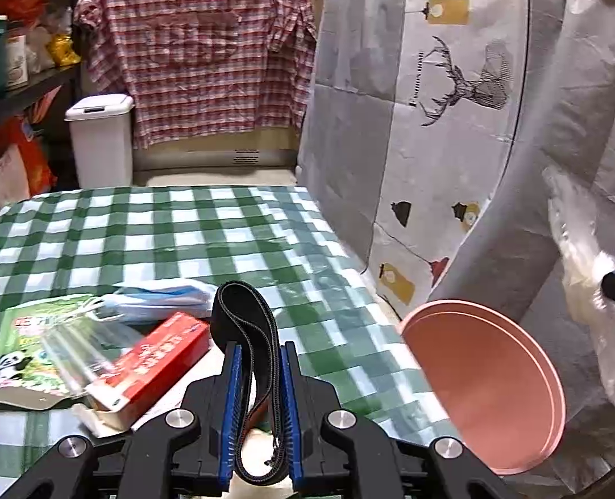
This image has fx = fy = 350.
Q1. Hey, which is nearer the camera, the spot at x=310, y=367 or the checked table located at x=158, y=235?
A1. the spot at x=310, y=367

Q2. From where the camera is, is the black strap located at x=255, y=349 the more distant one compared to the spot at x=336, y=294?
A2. no

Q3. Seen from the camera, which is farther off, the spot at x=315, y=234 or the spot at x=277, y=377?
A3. the spot at x=315, y=234

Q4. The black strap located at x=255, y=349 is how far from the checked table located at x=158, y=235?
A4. 323 millimetres

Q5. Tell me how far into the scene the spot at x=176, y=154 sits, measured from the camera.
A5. 1229 millimetres

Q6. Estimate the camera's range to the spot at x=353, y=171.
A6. 936 millimetres

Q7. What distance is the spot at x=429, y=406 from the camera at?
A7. 260 millimetres

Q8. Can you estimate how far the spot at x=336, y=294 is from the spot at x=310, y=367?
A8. 99 millimetres

